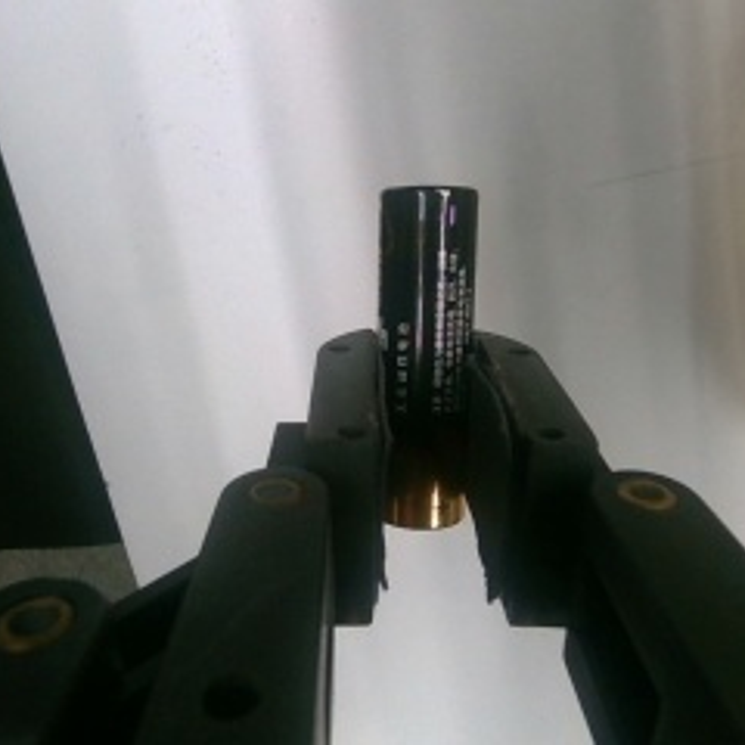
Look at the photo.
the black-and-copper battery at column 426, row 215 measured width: 0.5 in
